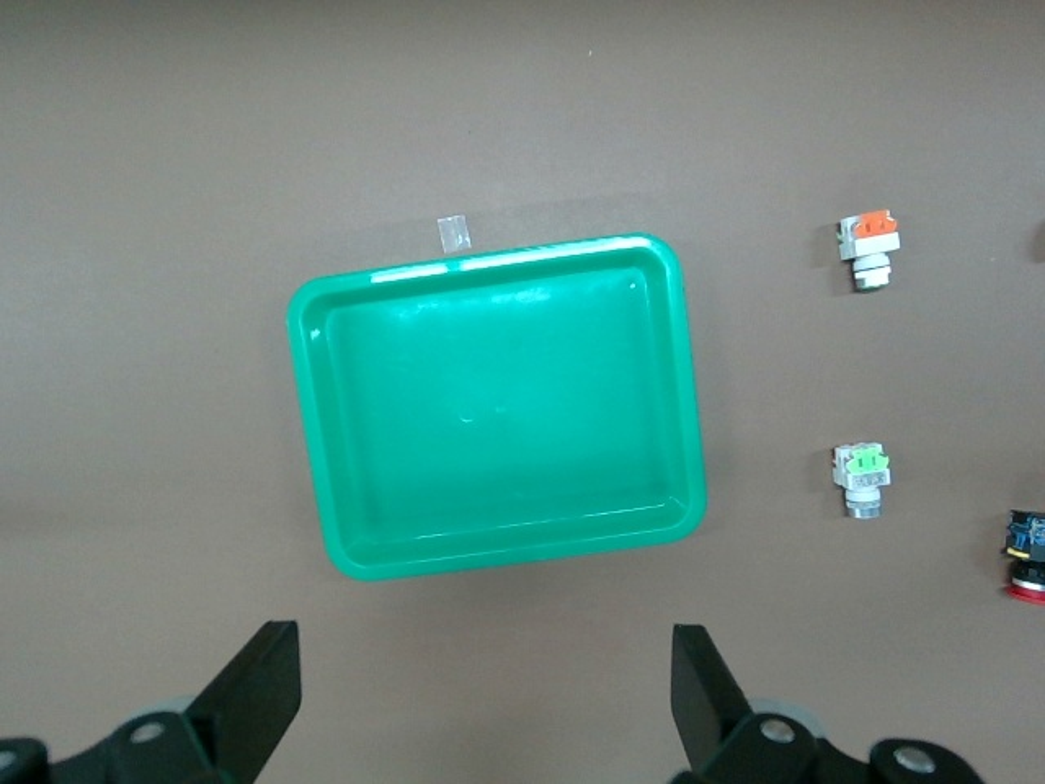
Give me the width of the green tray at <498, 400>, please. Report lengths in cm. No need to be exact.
33 cm
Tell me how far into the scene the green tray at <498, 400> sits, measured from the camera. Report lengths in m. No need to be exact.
0.57 m
